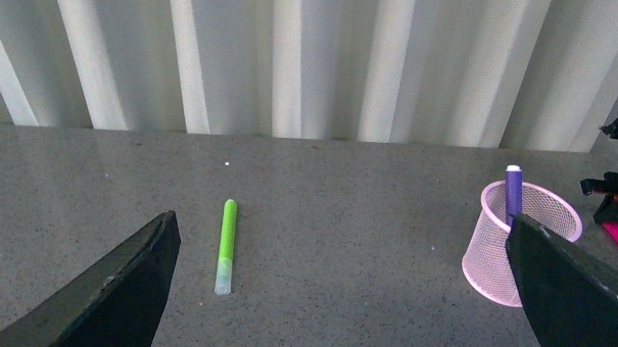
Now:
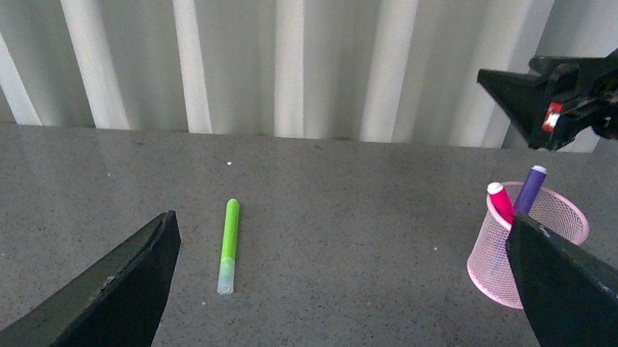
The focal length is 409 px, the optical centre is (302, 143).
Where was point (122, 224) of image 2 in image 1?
[119, 224]
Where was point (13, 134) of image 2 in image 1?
[11, 135]
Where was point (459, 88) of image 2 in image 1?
[456, 87]
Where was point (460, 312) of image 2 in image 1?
[457, 312]
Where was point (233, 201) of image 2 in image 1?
[230, 202]
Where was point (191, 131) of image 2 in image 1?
[189, 131]
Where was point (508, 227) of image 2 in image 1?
[503, 226]
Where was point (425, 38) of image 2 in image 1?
[422, 38]
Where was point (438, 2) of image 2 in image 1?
[435, 2]
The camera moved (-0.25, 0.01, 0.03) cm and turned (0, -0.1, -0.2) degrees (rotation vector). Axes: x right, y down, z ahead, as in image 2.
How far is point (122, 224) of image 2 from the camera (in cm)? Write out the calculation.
Match in image 1: (119, 224)
Lens distortion: small
Corrected for the turn = (119, 224) rotated by (0, 0.1, 0.2) degrees = (120, 223)
Parallax in x = 120 - 122 = -2 px, too small to triangulate
Depth by eye ≈ 48.6 cm
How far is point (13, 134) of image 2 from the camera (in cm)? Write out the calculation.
Match in image 1: (11, 135)
Lens distortion: small
Corrected for the turn = (11, 135) rotated by (0, 0.1, 0.2) degrees = (12, 134)
Parallax in x = 12 - 13 = -1 px, too small to triangulate
Depth by eye ≈ 65.7 cm
